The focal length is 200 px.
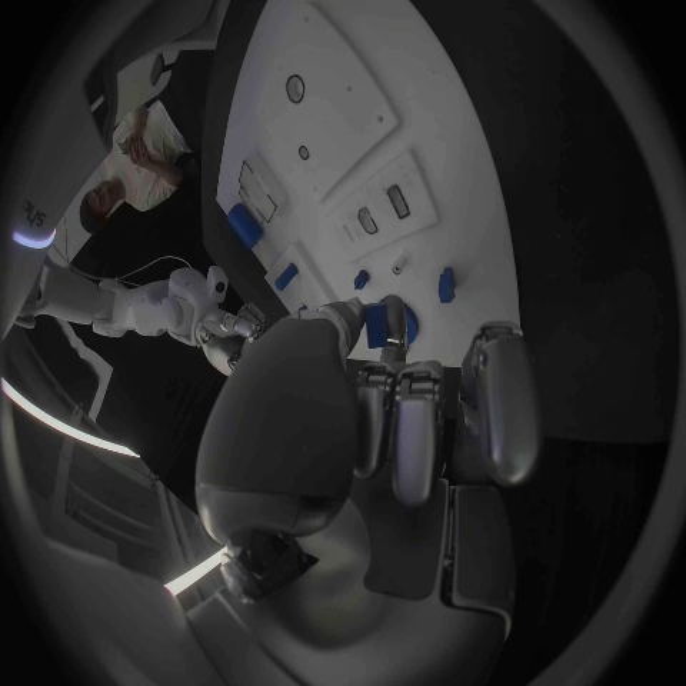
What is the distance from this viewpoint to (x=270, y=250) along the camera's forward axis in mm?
303

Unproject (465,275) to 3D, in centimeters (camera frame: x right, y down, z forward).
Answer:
(10.7, -4.9, 14.9)

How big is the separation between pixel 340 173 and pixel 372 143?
0.128ft

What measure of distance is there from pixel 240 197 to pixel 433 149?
11.12 inches

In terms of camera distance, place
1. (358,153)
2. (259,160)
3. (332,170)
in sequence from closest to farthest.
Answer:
1. (358,153)
2. (332,170)
3. (259,160)

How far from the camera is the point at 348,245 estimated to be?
197 millimetres

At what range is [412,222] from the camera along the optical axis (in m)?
0.141

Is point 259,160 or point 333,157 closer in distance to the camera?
point 333,157

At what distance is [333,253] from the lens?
0.749 feet

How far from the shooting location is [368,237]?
0.177 meters

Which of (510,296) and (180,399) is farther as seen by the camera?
(180,399)

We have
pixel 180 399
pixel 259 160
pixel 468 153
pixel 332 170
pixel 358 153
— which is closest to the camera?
pixel 468 153

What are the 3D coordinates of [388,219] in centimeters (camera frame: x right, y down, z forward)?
(3.7, -8.6, 15.2)

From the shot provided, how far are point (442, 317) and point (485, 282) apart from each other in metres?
0.061

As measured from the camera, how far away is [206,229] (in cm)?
41.3

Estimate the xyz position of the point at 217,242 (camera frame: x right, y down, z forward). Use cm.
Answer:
(-33.9, -21.6, 42.2)

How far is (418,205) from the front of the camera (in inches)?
5.08

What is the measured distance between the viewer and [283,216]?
231 mm

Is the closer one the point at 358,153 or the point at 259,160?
the point at 358,153

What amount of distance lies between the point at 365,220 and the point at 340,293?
4.51 inches

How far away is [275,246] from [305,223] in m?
0.092

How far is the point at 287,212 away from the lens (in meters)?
0.222

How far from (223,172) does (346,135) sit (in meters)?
0.241
